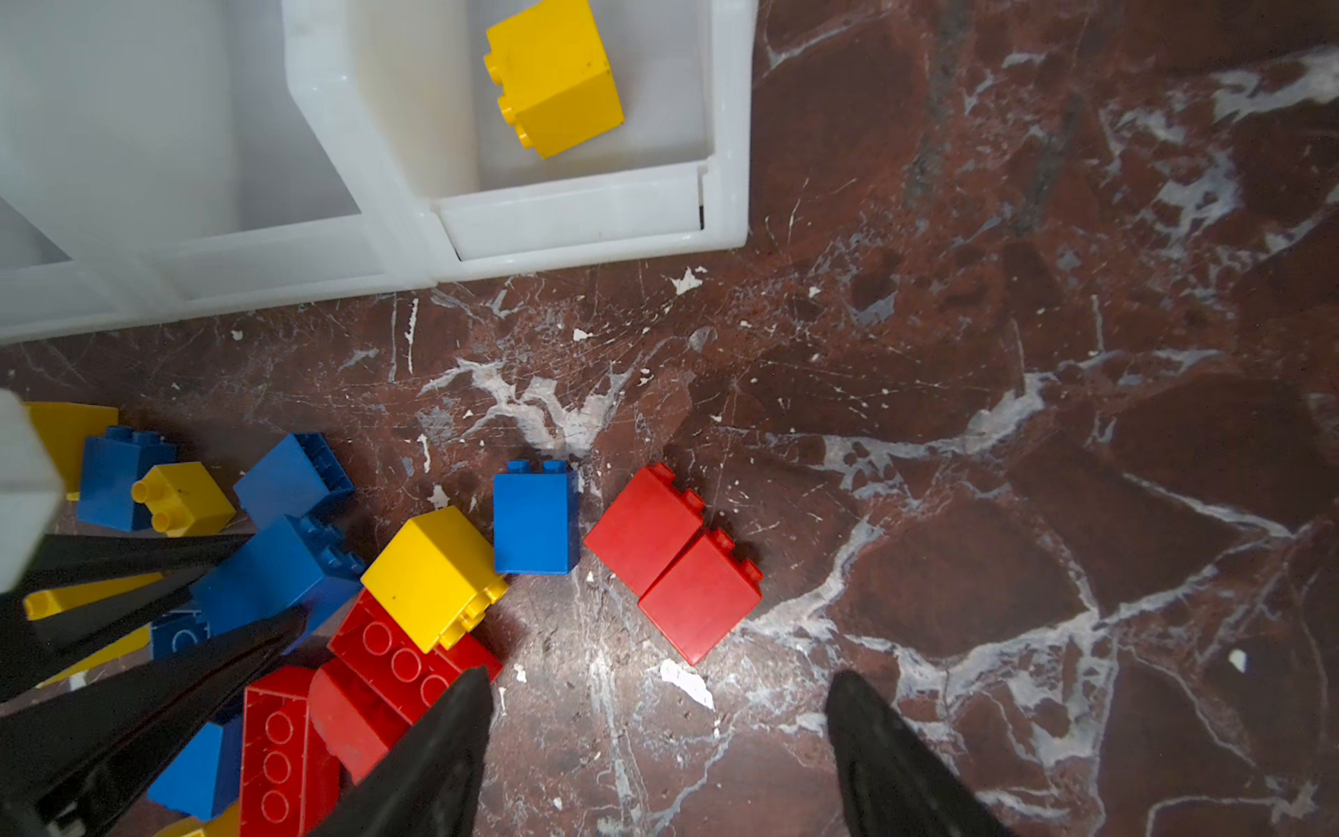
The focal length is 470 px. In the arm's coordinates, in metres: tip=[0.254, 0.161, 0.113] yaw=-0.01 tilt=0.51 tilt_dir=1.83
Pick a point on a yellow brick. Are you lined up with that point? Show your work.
Yellow brick: pixel (188, 503)
Going straight down, the gripper lands at: (692, 564)
Error right in the image ≈ -0.228 m
Error up in the image ≈ 0.016 m
Image right, in the arm's axes = (cos(yaw), sin(yaw)) = (cos(-0.01), sin(-0.01)) = (1.000, -0.010)
Image up, in the arm's axes = (-sin(yaw), cos(yaw)) = (0.010, 1.000)
Move = error right · image right + error up · image up = -0.228 · (1.000, -0.010) + 0.016 · (0.010, 1.000) = (-0.228, 0.018) m
Target = tip + move = (0.254, 0.161) + (-0.228, 0.018) = (0.026, 0.179) m
Distance to move = √((-0.228)² + 0.018²) = 0.229 m
Lined up (within 0.02 m)? 0.229 ≥ 0.02, so no
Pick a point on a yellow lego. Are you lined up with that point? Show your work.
Yellow lego: pixel (546, 62)
Going straight down, the gripper lands at: (692, 564)
Error right in the image ≈ -0.051 m
Error up in the image ≈ 0.172 m
Image right, in the arm's axes = (cos(yaw), sin(yaw)) = (cos(-0.01), sin(-0.01)) = (1.000, -0.010)
Image up, in the arm's axes = (-sin(yaw), cos(yaw)) = (0.010, 1.000)
Move = error right · image right + error up · image up = -0.051 · (1.000, -0.010) + 0.172 · (0.010, 1.000) = (-0.049, 0.173) m
Target = tip + move = (0.254, 0.161) + (-0.049, 0.173) = (0.205, 0.334) m
Distance to move = √((-0.049)² + 0.173²) = 0.180 m
Lined up (within 0.02 m)? 0.180 ≥ 0.02, so no
